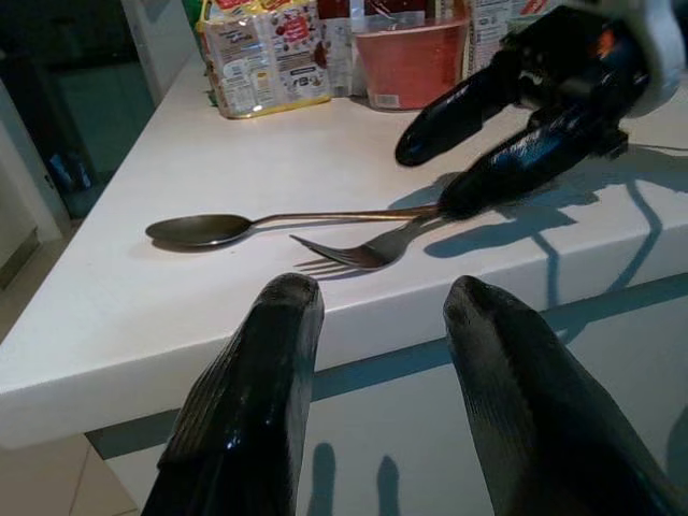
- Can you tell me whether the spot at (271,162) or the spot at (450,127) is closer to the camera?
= spot at (450,127)
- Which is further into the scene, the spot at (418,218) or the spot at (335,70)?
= spot at (335,70)
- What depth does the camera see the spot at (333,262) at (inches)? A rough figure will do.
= 9
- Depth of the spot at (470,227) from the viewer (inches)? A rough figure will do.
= 10
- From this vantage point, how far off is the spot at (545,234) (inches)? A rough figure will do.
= 9
